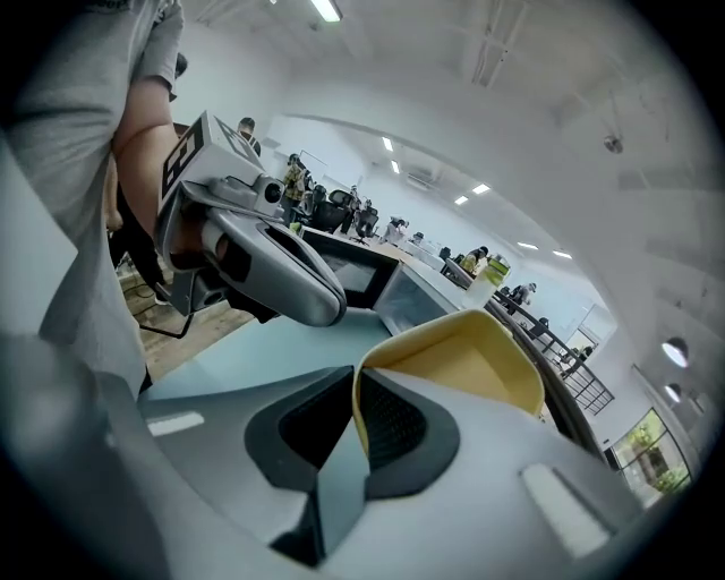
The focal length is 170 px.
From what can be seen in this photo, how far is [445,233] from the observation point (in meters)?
5.200

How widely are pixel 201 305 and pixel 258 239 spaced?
0.283ft

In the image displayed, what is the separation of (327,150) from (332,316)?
5.004 meters

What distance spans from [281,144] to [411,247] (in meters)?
3.912

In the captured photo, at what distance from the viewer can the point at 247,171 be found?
0.110 m

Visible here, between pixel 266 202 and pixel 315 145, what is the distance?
15.132ft

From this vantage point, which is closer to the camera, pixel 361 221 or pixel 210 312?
pixel 210 312

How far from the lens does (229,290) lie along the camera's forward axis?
133 millimetres

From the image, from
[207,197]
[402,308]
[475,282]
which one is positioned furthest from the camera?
[402,308]

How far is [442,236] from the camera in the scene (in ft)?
17.163

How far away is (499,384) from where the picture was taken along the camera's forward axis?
139 mm

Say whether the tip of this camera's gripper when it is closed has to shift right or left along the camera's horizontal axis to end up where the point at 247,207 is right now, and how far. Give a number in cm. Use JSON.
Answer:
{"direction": "left", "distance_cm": 8.0}

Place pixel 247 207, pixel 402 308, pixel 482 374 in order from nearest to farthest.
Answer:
1. pixel 247 207
2. pixel 482 374
3. pixel 402 308

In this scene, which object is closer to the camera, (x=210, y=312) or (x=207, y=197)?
(x=207, y=197)

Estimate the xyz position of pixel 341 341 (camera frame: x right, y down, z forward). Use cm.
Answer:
(-4.9, 17.6, 51.9)

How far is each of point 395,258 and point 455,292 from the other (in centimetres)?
25.3

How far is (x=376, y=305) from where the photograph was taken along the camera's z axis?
2.297ft

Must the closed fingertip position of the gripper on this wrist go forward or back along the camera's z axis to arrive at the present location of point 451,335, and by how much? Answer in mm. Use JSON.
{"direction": "forward", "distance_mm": 58}

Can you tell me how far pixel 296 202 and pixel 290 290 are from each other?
394.5 cm

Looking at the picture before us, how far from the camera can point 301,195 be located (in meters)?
3.368

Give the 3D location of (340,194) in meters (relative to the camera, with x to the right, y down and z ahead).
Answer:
(-0.204, -1.092, 1.935)

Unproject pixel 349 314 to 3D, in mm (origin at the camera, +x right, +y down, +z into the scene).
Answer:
(-31, 114, 657)

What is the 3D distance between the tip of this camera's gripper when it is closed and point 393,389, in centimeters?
3.8

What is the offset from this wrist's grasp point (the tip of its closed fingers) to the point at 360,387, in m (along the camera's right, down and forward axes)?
(0.009, 0.012, -0.007)

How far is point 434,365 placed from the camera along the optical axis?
14.9cm

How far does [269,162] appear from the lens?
282.4 centimetres
